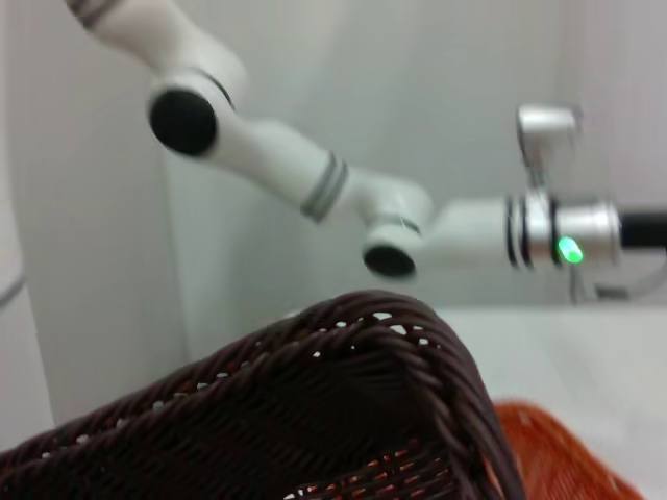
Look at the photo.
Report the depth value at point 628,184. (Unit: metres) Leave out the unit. 0.940
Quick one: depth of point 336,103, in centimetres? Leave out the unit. 96.4
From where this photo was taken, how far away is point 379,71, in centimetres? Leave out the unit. 94.1
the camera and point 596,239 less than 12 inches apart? nope
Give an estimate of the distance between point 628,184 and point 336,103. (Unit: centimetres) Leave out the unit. 45.1
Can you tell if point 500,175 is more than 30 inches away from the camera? yep
